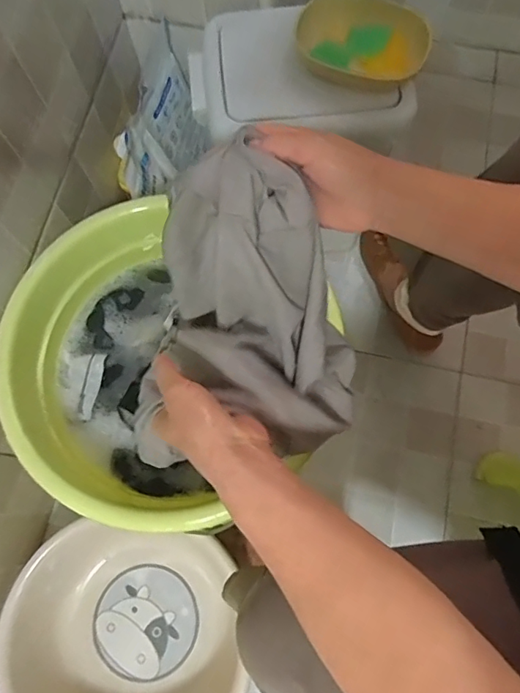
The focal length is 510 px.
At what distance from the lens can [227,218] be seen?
1.339 ft

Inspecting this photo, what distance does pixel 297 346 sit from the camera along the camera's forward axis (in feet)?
1.486

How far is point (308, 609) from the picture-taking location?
303 millimetres

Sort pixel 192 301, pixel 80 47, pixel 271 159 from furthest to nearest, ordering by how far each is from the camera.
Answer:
pixel 80 47, pixel 192 301, pixel 271 159

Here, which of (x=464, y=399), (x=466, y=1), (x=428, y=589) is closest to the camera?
(x=428, y=589)

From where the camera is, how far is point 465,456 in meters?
0.818

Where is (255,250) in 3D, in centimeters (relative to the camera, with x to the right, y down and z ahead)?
(-0.4, -7.9, 41.5)

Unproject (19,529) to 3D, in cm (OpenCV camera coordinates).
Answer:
(-35.0, 26.6, 73.6)

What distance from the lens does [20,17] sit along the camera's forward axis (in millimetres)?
496

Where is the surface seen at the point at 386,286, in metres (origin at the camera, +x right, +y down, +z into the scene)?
(0.211, -0.101, 0.846)

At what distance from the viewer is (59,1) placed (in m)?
0.547

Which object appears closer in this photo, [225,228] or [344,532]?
[344,532]

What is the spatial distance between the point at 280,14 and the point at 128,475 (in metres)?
0.586

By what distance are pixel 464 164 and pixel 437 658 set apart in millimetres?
937

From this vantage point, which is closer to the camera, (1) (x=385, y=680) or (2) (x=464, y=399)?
(1) (x=385, y=680)

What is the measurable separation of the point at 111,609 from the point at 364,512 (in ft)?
1.323

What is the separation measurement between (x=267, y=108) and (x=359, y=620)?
1.701 ft

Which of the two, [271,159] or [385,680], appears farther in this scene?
[271,159]

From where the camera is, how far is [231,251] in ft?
1.377

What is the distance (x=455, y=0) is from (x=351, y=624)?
1.108 metres

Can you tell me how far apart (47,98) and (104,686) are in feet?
2.466

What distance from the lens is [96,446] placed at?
1.916ft

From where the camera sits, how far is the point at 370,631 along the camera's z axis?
28.5 centimetres
